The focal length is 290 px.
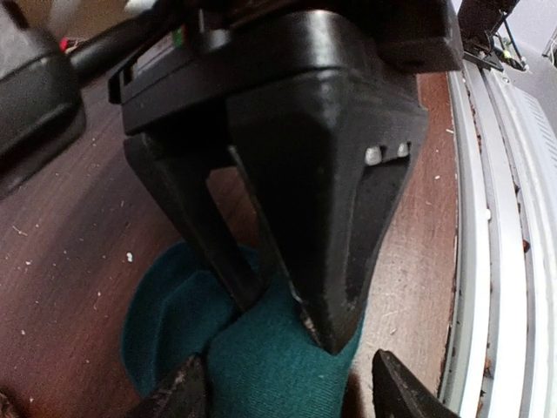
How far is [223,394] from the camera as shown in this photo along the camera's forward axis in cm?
7.6

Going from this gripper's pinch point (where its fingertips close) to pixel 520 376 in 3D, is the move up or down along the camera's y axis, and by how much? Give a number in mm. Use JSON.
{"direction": "down", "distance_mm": 28}

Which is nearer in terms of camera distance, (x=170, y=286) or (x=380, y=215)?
(x=380, y=215)

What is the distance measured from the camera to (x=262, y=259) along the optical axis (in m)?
0.109

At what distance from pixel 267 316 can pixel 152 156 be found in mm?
57

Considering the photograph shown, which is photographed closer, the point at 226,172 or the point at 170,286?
the point at 170,286

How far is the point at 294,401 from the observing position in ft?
0.228

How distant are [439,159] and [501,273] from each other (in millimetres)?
84

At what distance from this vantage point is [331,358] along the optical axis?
0.080 meters

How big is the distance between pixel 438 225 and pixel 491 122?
0.148 metres

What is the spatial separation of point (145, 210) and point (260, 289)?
82 mm

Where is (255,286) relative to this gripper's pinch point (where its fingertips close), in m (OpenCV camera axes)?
(-0.012, -0.028, 0.005)

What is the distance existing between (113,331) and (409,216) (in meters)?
0.157

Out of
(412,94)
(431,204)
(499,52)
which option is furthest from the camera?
(499,52)

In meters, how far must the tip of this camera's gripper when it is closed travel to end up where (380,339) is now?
0.044

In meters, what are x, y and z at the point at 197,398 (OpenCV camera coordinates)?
(-0.030, 0.061, 0.083)

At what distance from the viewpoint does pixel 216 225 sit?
86 mm

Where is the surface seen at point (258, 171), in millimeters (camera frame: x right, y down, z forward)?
(-5, -8, 49)

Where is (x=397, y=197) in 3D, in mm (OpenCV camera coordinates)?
(33, -6, 83)

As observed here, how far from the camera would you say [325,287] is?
0.201ft

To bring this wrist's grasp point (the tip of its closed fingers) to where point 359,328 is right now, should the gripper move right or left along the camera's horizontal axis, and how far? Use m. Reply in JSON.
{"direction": "right", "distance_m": 0.025}

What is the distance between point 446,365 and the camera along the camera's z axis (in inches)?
4.21

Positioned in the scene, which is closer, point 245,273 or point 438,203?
point 245,273

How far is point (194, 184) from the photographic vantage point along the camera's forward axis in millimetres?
80

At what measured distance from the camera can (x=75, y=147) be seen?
165 mm

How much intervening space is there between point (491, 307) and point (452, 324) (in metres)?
0.028

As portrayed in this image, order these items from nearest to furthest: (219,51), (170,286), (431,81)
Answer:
(219,51) → (170,286) → (431,81)
